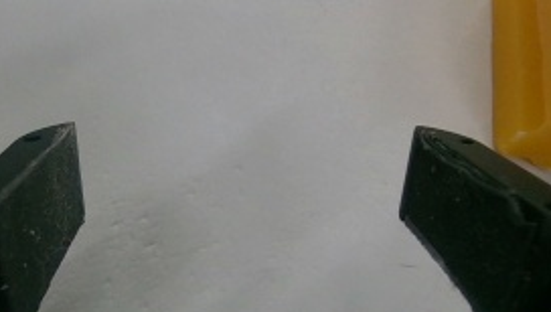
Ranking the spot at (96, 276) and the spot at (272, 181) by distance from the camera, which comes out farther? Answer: The spot at (272, 181).
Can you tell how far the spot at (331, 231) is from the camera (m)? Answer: About 0.151 m.
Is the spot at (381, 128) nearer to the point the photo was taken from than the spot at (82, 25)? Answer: No.
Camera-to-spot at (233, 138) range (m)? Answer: About 0.154 m.
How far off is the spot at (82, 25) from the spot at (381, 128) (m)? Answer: About 0.121 m.
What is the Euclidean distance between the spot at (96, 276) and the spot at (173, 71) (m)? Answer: About 0.078 m.
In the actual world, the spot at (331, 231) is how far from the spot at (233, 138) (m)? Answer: About 0.046 m.
